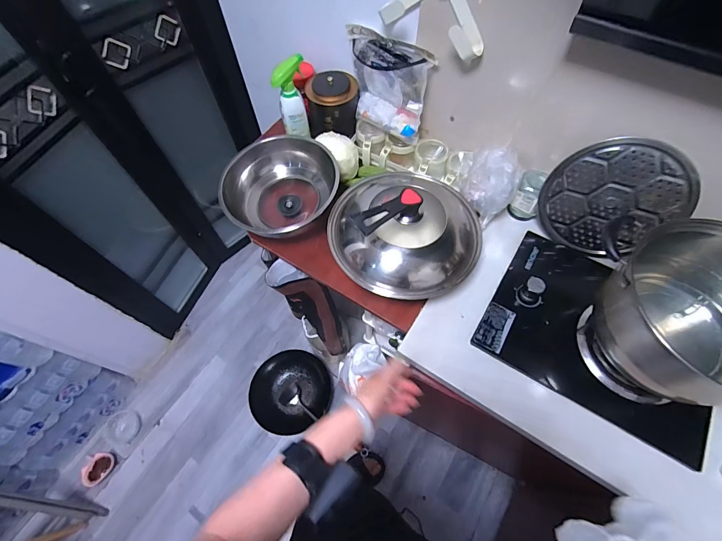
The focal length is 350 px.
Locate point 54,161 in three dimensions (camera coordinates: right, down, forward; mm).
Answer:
(-784, -278, 897)

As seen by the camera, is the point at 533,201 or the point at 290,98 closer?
the point at 533,201

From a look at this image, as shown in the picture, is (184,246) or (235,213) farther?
(184,246)

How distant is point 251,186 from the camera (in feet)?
2.69

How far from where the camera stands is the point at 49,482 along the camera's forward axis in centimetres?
120.8

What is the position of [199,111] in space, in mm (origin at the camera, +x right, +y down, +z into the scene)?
(-537, -529, 1164)

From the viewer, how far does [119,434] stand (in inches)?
51.03

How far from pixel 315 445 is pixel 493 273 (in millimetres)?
534

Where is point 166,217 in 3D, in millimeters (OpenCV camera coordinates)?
(-723, -196, 1301)

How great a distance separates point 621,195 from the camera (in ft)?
2.31

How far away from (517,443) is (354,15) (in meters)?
1.46

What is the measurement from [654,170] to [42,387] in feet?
5.39

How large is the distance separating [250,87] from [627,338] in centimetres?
124.2

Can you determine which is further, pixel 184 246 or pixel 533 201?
pixel 184 246

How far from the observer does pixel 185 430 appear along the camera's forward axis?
1.33m

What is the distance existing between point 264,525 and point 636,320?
58.7cm

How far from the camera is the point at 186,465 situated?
127.0 centimetres

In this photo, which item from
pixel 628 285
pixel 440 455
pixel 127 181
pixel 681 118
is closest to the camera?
pixel 628 285

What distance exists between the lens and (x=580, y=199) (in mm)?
732

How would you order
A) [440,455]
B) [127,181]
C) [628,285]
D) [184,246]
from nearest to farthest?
[628,285] → [127,181] → [440,455] → [184,246]

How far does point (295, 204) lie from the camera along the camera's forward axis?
2.828 ft

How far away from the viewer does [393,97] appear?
2.757ft

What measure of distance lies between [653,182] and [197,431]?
5.103 ft
